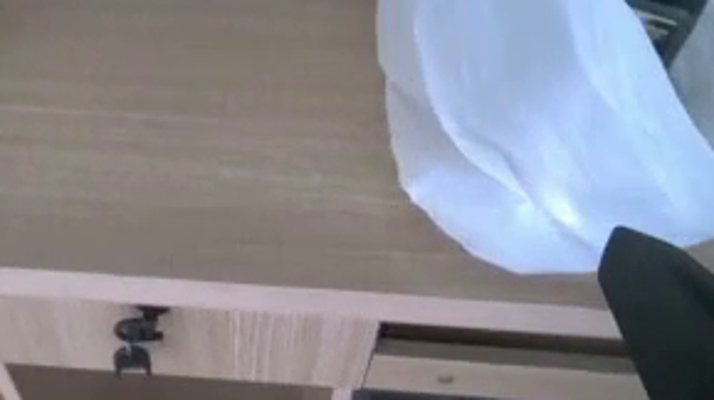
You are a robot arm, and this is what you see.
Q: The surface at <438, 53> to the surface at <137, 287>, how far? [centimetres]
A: 21
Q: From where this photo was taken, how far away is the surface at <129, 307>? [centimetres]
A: 47
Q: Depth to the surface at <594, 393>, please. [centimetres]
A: 59
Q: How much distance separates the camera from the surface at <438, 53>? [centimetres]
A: 47
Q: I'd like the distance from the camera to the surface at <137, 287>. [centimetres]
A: 44
